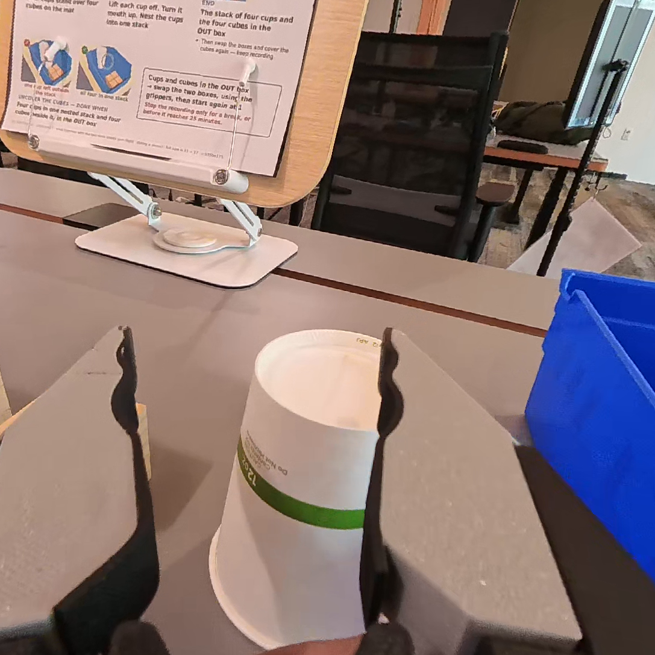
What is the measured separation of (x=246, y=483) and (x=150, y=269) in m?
0.39

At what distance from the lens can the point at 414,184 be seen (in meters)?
1.54

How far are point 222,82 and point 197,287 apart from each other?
7.00 inches

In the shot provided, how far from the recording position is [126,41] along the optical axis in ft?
1.38

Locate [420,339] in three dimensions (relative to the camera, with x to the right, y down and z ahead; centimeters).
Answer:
(7.7, 1.4, 44.4)

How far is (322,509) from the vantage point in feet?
0.50

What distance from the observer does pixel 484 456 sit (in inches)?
3.56

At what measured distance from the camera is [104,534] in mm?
65

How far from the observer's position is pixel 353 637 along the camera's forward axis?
183 millimetres

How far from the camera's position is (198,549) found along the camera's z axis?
0.21m

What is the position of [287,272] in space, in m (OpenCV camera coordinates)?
(-0.050, -0.057, 0.540)

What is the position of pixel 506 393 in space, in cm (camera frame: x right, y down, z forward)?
(13.0, 5.3, 38.6)

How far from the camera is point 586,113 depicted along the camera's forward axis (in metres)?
1.61

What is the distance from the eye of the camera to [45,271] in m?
0.46
